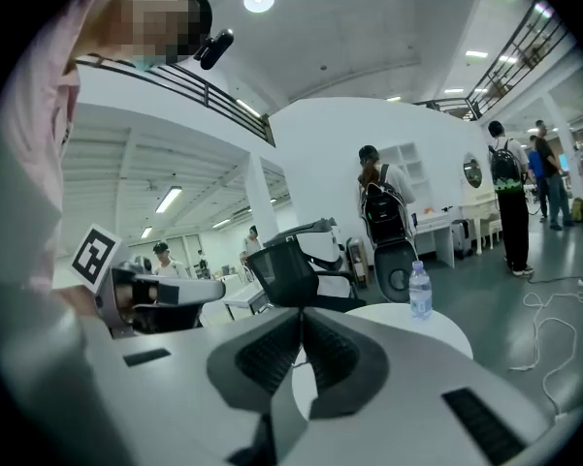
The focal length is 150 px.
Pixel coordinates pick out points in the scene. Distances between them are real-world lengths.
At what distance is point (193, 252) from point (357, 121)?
6481 millimetres

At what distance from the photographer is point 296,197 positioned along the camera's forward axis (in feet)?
8.802

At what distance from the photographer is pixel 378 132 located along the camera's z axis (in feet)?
6.138

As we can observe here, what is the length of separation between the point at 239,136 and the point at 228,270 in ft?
15.116

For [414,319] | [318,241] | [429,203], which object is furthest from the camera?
[429,203]

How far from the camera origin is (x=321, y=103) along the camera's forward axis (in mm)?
2204

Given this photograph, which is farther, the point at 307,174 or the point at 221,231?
the point at 221,231

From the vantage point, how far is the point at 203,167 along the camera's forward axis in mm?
2237

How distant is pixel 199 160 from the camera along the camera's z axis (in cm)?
201.5

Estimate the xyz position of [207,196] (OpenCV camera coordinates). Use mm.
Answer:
(-1984, -863, 3144)

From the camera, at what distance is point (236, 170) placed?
2655 millimetres

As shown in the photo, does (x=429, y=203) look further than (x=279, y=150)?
No

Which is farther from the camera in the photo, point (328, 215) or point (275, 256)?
point (328, 215)

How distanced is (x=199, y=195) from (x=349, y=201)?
11.213ft

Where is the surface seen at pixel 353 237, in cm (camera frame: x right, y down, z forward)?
(100.9, 7.8, 224.7)

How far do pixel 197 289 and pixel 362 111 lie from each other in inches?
121.94

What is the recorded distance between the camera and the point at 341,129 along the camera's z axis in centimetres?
212.8

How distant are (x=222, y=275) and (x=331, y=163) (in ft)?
15.577

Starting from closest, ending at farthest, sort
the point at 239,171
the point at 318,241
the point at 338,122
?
the point at 318,241 → the point at 338,122 → the point at 239,171

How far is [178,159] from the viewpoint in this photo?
1750 millimetres

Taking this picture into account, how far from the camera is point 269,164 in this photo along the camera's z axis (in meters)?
2.429

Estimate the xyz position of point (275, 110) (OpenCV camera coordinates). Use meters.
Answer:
(-0.535, -3.782, 3.756)

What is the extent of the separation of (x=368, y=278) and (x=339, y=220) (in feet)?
3.469
